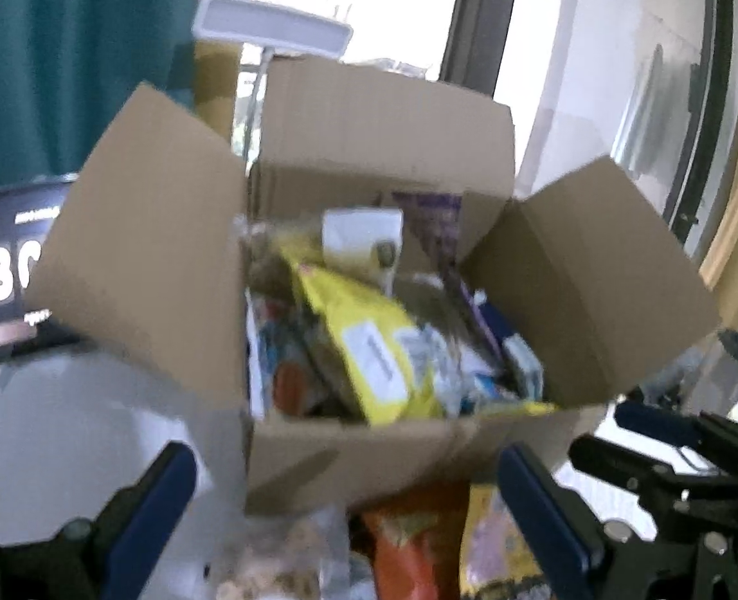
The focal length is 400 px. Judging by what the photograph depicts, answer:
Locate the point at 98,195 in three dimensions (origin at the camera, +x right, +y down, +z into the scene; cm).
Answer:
(-12.2, -5.1, 14.6)

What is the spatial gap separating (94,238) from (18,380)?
275 millimetres

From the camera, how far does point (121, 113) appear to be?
0.599ft

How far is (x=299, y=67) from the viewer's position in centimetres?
31.8

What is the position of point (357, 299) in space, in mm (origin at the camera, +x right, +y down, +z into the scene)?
(-7, 0, 234)

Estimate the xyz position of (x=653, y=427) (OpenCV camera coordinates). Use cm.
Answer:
(17.5, 7.1, 18.5)

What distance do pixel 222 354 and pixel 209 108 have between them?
28.7 cm

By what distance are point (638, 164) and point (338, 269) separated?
177.5 centimetres

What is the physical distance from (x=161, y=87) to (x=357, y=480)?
36.8 centimetres

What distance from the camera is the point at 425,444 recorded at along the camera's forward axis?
20.5 cm

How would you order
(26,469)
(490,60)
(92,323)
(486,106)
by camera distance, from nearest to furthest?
(92,323), (26,469), (486,106), (490,60)

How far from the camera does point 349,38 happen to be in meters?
0.323

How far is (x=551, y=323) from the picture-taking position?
338mm

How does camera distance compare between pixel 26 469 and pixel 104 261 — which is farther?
pixel 26 469

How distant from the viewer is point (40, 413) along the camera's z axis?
24.7 cm

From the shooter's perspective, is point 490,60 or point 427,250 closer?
point 427,250

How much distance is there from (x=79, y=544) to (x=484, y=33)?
65.7 centimetres

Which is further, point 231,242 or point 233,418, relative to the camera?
point 233,418

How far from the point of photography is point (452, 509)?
23.7 cm

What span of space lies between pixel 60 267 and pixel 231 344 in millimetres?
96

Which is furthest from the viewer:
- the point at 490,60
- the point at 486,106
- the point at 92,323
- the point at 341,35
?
the point at 490,60

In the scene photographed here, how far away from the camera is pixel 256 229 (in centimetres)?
24.3

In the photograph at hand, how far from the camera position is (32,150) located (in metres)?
0.274
